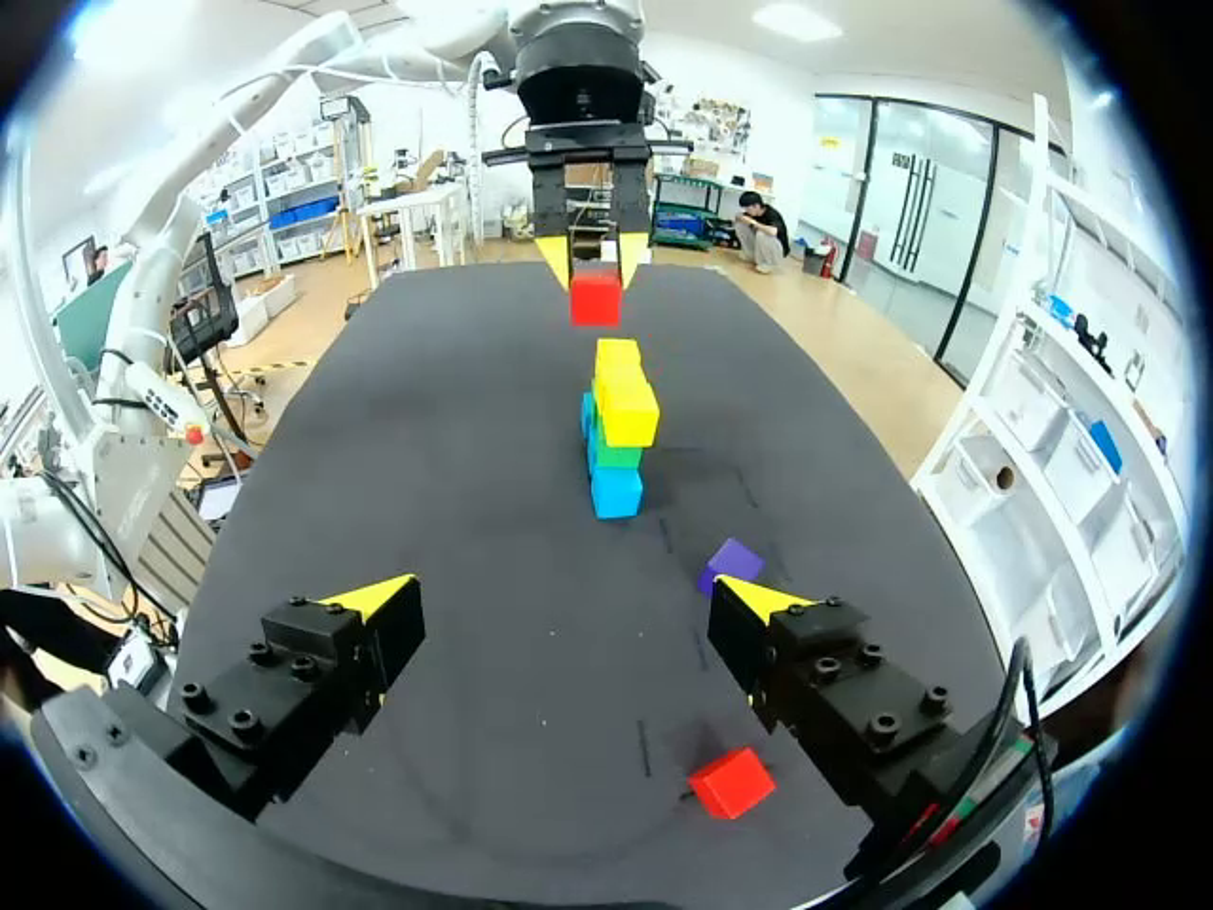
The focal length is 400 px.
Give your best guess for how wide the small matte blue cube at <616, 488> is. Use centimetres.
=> 3.5 centimetres.
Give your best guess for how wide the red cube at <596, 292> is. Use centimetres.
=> 3.1 centimetres.
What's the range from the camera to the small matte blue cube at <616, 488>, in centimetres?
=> 27.6 centimetres.
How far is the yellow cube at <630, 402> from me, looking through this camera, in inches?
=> 9.7 inches.
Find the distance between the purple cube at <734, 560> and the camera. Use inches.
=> 9.1 inches.
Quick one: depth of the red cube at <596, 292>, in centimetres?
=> 23.9 centimetres.
